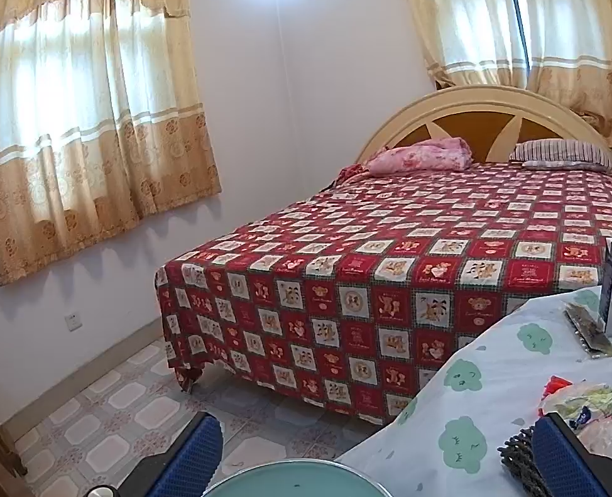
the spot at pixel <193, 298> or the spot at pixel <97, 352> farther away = spot at pixel <97, 352>
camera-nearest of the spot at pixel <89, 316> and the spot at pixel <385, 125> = spot at pixel <89, 316>
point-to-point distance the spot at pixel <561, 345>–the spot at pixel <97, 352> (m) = 2.21
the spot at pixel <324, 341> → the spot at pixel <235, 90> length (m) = 2.30
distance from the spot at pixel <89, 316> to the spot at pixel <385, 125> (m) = 2.35
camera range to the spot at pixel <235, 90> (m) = 2.70
